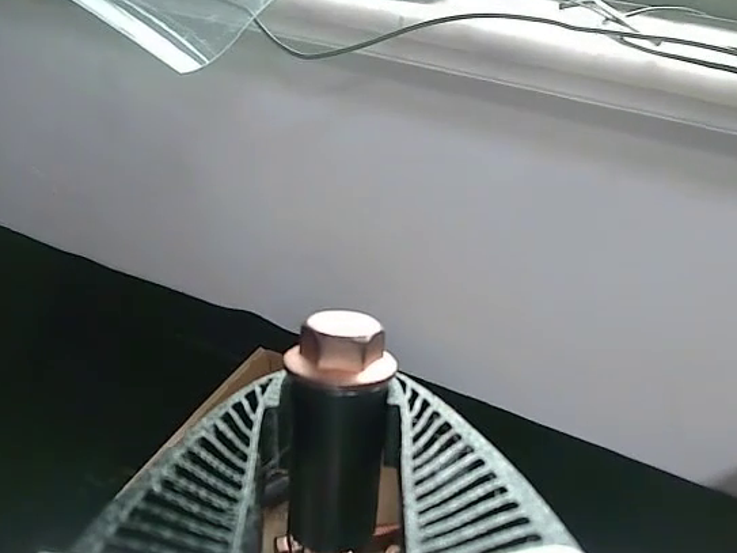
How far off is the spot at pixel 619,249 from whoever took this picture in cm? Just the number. 37.7
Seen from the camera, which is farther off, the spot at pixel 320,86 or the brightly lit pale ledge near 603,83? spot at pixel 320,86
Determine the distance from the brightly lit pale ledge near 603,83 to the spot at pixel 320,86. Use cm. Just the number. 18.0
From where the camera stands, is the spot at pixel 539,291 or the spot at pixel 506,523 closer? spot at pixel 506,523
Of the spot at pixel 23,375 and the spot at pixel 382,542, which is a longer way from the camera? spot at pixel 23,375
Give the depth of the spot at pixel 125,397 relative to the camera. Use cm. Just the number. 42.5
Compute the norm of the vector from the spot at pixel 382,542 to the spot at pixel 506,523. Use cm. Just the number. 27.9
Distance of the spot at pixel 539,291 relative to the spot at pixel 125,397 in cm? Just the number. 29.3
